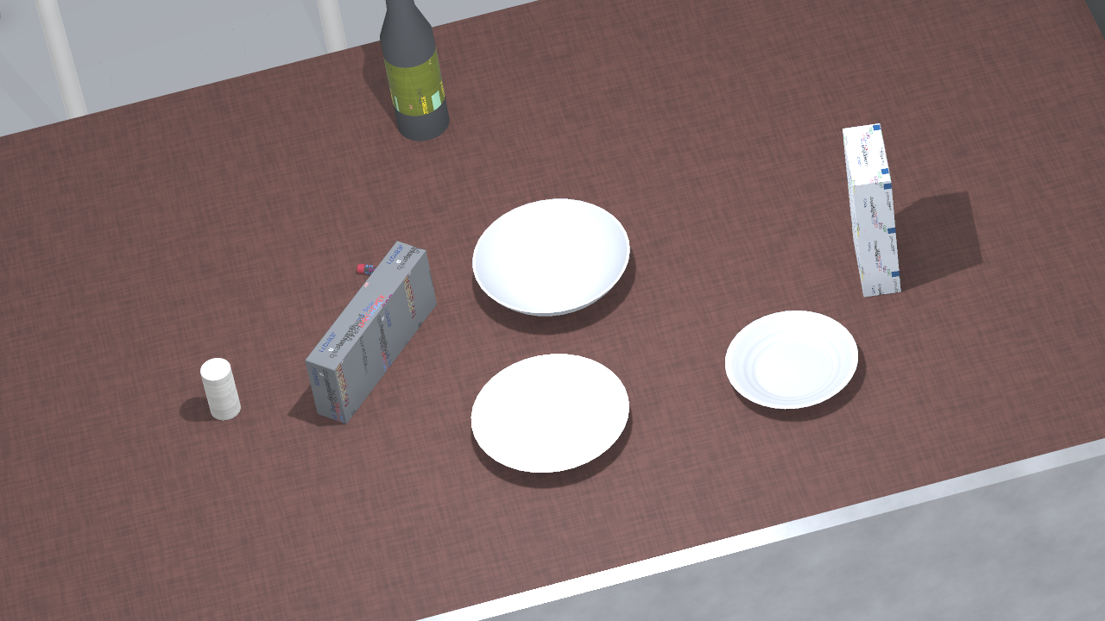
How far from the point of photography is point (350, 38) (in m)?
6.04

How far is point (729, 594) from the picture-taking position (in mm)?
4217

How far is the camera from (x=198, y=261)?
4794 millimetres

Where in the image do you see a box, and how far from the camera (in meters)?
(371, 332), 4.586 meters

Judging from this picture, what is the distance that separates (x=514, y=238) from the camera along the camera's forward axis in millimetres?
4733

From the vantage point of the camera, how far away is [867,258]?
15.064 ft

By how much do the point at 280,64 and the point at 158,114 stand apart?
1059 millimetres

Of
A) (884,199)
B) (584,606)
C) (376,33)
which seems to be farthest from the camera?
(376,33)

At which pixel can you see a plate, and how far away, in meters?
[550, 413], 4.568 meters

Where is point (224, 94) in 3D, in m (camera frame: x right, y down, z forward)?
(-0.380, -0.250, 4.977)

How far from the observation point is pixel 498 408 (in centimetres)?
457.4

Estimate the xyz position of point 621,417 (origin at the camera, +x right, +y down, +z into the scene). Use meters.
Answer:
(0.072, 0.113, 4.531)

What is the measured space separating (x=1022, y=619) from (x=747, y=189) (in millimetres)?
664

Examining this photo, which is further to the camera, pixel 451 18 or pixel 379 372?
pixel 451 18

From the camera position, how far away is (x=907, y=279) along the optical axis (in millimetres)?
4645

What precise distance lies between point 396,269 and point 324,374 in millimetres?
154

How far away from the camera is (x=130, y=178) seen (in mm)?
4898

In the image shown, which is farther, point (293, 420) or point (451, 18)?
point (451, 18)

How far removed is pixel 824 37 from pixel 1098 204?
16.43 inches
